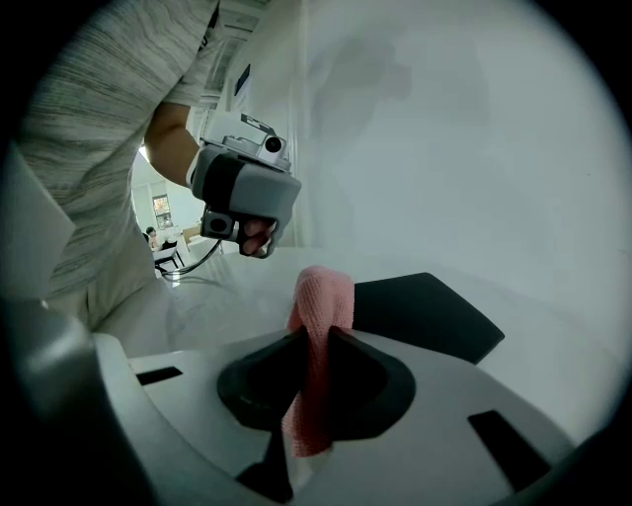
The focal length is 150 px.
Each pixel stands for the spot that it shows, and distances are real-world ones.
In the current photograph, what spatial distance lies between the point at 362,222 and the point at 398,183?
4.94 inches

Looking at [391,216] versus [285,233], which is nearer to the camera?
[391,216]

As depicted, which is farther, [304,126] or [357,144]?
[304,126]

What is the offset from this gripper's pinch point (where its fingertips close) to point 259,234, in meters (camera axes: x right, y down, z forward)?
(-0.046, -0.069, 0.025)

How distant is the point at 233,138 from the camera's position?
12.3cm

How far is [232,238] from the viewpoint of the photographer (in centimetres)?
13.5

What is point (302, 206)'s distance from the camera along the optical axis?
0.502m

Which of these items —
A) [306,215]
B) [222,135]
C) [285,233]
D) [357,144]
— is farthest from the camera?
[285,233]

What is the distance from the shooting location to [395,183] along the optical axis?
272 mm

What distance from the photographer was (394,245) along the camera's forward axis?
1.032 feet

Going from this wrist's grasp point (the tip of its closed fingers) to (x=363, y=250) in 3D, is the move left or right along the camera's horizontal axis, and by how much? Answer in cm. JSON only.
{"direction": "right", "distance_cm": 13.0}

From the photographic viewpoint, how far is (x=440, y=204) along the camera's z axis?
22.0 centimetres

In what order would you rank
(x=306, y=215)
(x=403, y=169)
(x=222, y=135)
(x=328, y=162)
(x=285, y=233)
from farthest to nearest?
(x=285, y=233), (x=306, y=215), (x=328, y=162), (x=403, y=169), (x=222, y=135)

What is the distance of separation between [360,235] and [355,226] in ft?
0.087

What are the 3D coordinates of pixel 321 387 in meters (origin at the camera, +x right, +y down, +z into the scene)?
(0.003, 0.100, 0.087)

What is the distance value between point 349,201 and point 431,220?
199 mm

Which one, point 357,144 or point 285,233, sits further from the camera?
point 285,233

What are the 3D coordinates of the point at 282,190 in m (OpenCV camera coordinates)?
(-0.025, -0.045, 0.102)

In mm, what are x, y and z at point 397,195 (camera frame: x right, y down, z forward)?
(167, -117, 277)

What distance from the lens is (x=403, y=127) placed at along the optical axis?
217 millimetres

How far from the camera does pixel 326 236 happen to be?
469 millimetres

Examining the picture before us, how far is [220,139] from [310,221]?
39.0 cm

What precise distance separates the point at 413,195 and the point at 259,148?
0.908ft

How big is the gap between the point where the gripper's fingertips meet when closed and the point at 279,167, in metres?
0.159

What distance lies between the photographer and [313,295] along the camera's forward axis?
0.342 feet
